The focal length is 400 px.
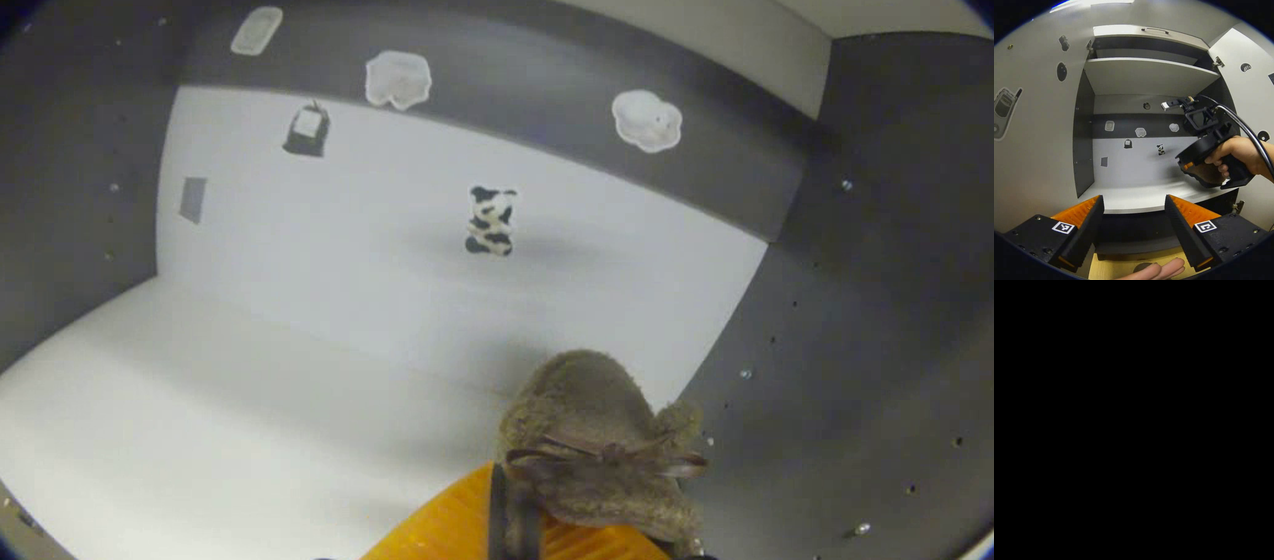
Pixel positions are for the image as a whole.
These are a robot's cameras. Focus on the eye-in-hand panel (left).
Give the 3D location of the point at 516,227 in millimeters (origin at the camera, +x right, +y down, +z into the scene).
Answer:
(13, -40, 265)

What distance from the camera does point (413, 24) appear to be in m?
0.201

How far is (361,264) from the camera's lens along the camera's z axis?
283 mm

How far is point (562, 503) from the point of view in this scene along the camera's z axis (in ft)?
0.307

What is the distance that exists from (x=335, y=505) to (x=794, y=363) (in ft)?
0.928

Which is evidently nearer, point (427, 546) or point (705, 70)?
point (427, 546)

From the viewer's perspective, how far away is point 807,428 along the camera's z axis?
0.156 metres

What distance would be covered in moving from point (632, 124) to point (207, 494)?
1.162 feet

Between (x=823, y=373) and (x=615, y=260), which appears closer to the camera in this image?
(x=823, y=373)

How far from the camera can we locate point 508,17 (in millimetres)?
199

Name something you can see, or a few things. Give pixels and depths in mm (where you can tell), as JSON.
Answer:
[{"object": "brown fuzzy shoe", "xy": [599, 446]}, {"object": "shoe cabinet", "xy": [864, 365]}, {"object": "white shelf floor", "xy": [212, 428], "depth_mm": 185}]

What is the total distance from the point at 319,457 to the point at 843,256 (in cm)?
34.7

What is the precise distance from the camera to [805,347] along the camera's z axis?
7.21 inches

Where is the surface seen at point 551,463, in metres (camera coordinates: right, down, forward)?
(0.017, 0.065, 0.110)

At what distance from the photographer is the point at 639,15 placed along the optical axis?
0.626 ft

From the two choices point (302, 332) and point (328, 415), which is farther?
point (302, 332)

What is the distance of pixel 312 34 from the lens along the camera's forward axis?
0.660 feet

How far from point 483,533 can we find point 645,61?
286 millimetres
